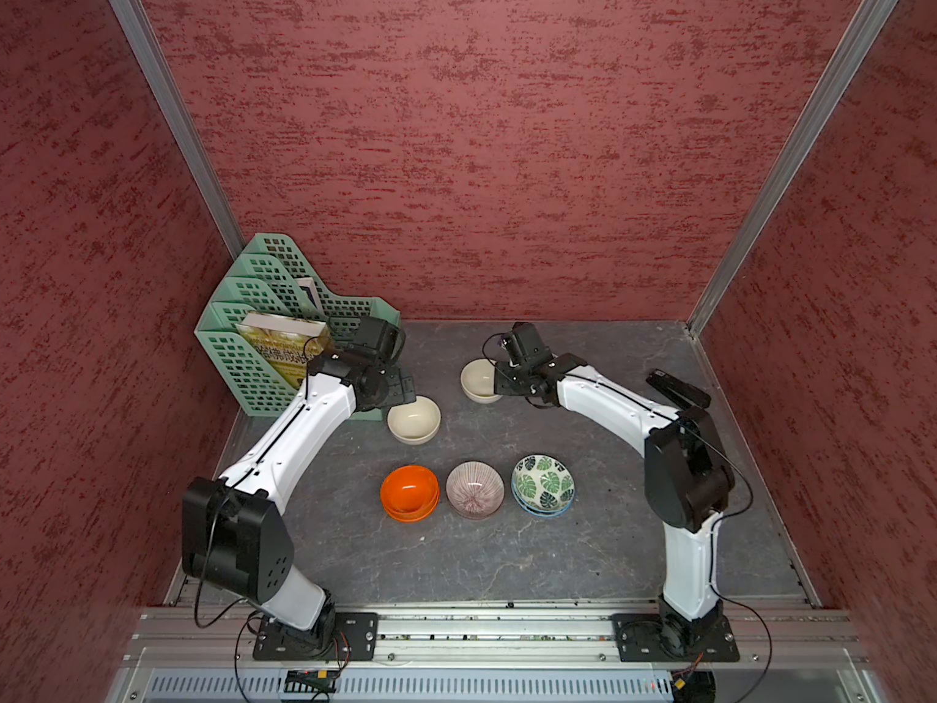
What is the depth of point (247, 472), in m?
0.458
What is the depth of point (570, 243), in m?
1.070
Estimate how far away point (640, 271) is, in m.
1.134
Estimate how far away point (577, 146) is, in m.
0.893
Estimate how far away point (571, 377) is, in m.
0.672
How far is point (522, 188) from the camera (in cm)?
96.0
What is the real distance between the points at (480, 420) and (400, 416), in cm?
18.7
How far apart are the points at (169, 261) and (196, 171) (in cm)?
21.2
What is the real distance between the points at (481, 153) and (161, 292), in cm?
66.5
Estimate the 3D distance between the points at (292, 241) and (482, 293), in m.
0.488
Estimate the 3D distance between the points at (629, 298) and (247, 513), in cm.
106.8
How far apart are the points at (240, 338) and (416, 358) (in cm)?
43.3
